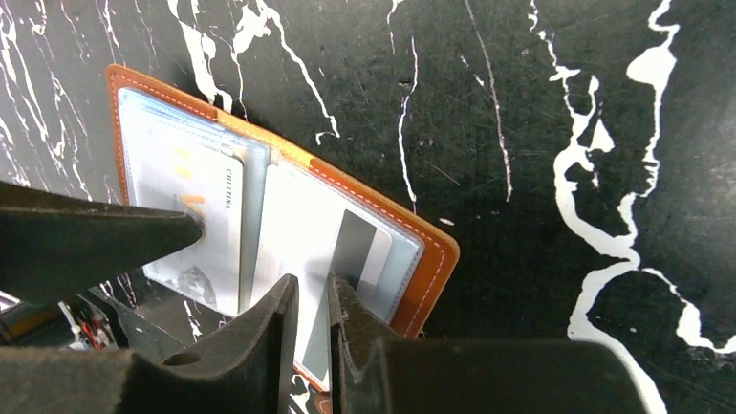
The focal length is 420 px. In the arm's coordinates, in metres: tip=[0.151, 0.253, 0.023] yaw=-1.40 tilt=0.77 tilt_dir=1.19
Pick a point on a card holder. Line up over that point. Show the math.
Card holder: at (439, 255)
Going straight down, the gripper lands at: (325, 271)
Error right in the image ≈ 0.041 m
Error up in the image ≈ 0.022 m
Image right, in the arm's axes = (cos(yaw), sin(yaw)) = (cos(-1.40), sin(-1.40)) = (0.170, -0.985)
Image up, in the arm's axes = (-sin(yaw), cos(yaw)) = (0.985, 0.170)
Move = error right · image right + error up · image up = 0.041 · (0.170, -0.985) + 0.022 · (0.985, 0.170) = (0.029, -0.037) m
Goal = tip + move = (0.151, 0.253) + (0.029, -0.037) = (0.180, 0.216) m
Length of the move = √(0.029² + (-0.037)²) = 0.047 m
Already lined up (within 0.02 m)? 0.047 ≥ 0.02, so no
